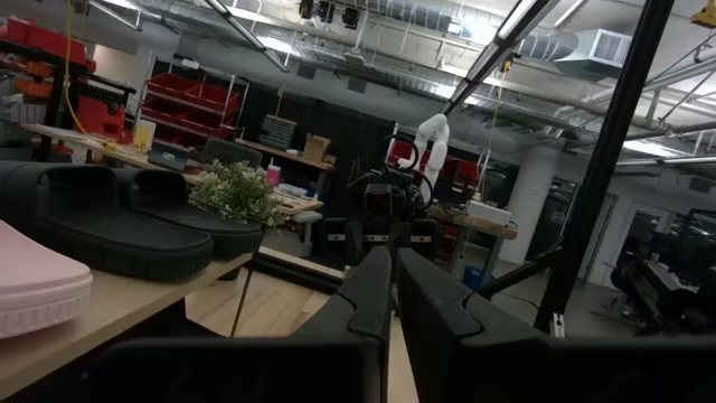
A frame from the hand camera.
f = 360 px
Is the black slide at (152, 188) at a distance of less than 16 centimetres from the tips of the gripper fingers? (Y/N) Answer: N
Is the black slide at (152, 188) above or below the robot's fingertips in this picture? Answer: above
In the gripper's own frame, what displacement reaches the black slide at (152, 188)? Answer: 24.2 centimetres left, then 6.4 centimetres down, then 28.5 centimetres forward
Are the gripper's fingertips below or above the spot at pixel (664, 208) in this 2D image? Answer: below
